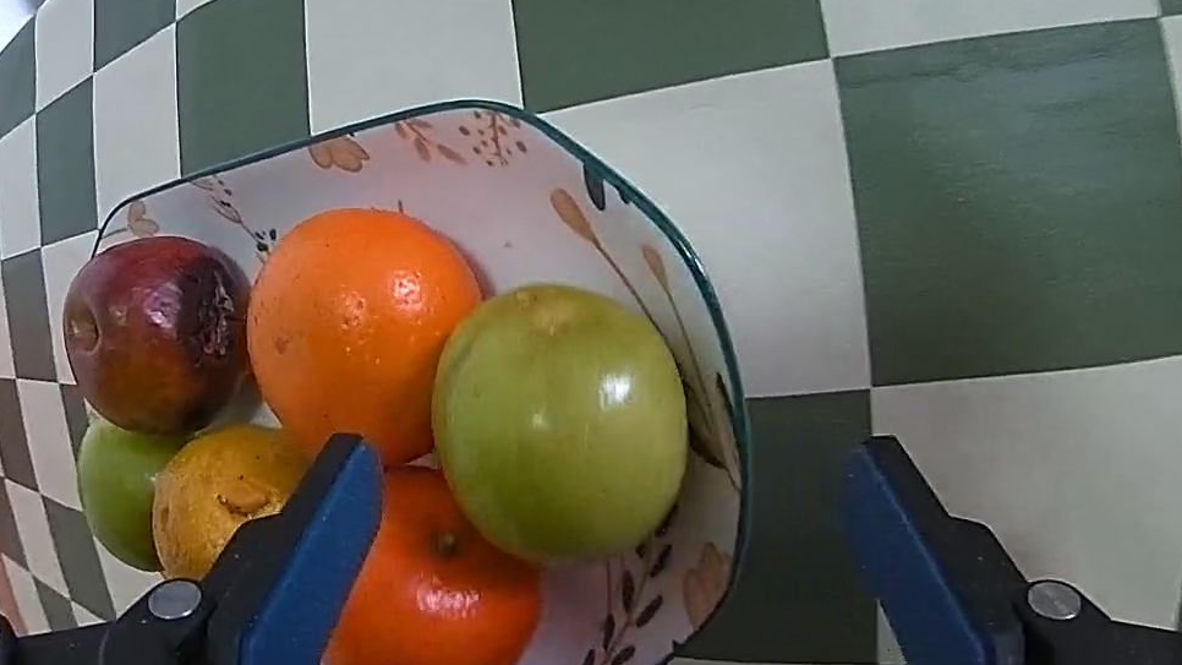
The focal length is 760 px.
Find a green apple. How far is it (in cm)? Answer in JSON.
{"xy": [557, 396], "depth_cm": 13.4}
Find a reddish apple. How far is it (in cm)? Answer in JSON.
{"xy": [157, 352], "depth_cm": 19.5}
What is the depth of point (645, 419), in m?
0.136
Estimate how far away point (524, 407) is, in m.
0.135
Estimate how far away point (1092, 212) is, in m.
0.142
